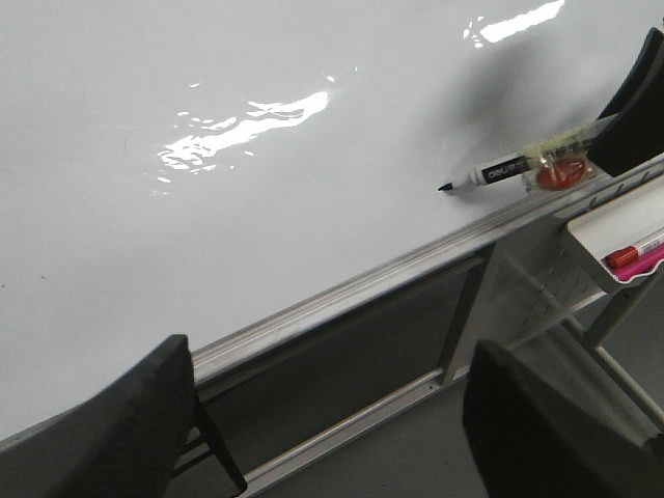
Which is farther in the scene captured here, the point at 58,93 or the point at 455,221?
the point at 455,221

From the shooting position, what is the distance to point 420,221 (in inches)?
13.82

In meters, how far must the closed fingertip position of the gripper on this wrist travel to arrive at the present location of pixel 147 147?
0.205

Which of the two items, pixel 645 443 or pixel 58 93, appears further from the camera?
pixel 645 443

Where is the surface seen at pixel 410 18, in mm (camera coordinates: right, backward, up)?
(48, -321, 131)

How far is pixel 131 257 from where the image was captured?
0.934ft

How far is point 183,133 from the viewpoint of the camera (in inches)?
11.19

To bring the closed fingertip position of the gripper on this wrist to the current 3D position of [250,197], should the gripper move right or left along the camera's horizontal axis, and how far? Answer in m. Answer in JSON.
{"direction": "left", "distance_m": 0.049}

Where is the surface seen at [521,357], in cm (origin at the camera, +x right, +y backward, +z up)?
(44.2, -120.7, -30.3)

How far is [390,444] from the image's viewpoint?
1.074 m

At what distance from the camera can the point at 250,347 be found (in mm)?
315

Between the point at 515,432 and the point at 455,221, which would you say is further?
the point at 455,221

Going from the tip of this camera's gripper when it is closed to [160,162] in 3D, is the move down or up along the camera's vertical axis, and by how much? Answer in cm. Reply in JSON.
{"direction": "up", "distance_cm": 6.9}

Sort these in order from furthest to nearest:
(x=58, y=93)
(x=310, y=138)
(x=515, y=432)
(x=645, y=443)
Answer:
(x=645, y=443), (x=310, y=138), (x=58, y=93), (x=515, y=432)

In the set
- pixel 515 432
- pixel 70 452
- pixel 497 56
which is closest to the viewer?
pixel 70 452

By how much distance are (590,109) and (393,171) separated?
0.168 m

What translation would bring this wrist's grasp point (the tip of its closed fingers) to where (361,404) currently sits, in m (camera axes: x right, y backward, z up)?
(0.038, -0.555, -0.197)

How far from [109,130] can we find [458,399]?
41.07 inches

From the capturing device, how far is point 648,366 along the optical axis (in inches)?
45.55

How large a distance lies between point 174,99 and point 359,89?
0.110 metres

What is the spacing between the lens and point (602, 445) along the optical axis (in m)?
0.074

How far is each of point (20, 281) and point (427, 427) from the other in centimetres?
98.9

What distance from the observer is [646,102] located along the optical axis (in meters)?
0.267

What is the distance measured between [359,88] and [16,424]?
271 mm

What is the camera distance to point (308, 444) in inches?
25.71

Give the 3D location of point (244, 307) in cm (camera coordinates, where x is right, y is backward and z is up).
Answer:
(-5.4, -31.4, -4.9)

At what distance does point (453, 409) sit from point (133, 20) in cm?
105.8
